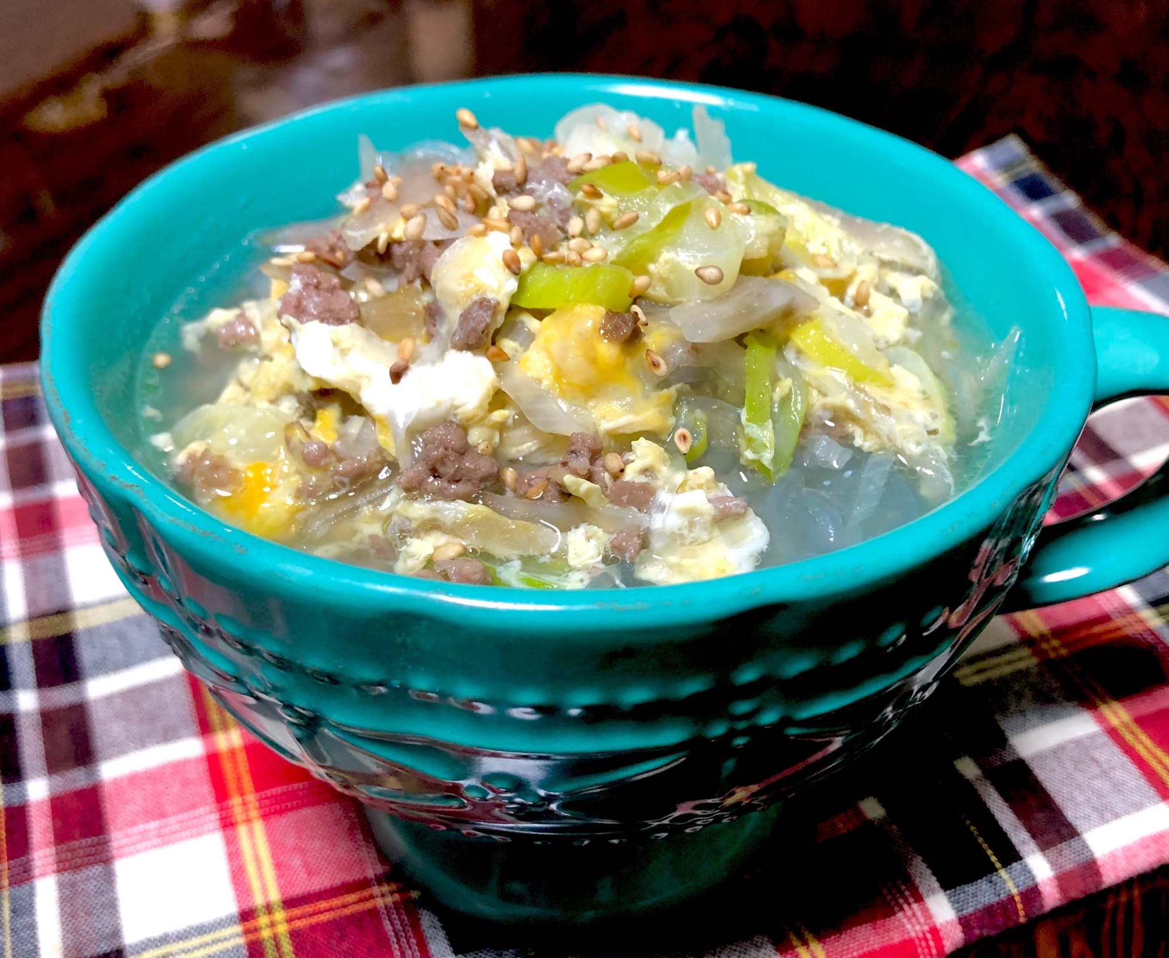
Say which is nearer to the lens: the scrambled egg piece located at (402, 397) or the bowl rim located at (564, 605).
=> Looks like the bowl rim.
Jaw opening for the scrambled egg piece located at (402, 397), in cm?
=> My estimate is 1.2 cm.
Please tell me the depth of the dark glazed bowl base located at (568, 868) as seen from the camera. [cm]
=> It's 21.0 cm away.
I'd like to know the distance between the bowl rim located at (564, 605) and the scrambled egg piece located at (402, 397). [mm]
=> approx 57 mm
